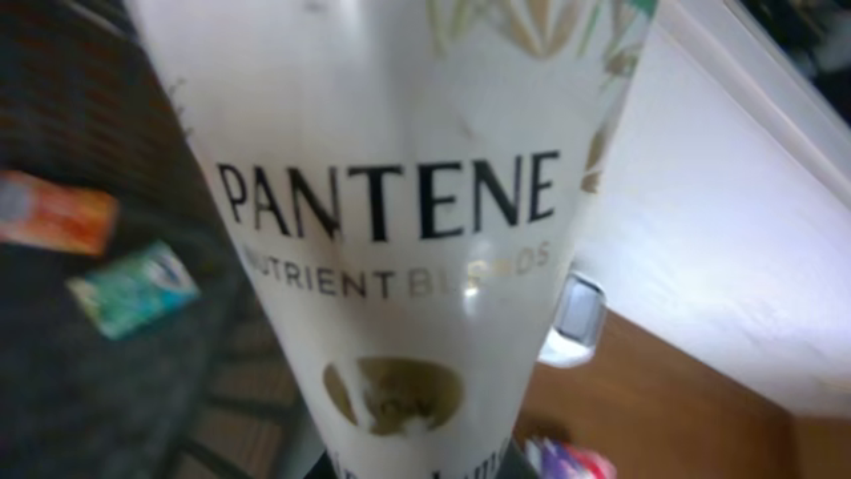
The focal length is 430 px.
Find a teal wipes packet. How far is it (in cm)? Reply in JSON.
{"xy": [142, 286], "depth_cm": 37.1}
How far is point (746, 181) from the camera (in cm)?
43.2
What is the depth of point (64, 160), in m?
0.335
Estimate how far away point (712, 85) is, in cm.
35.3
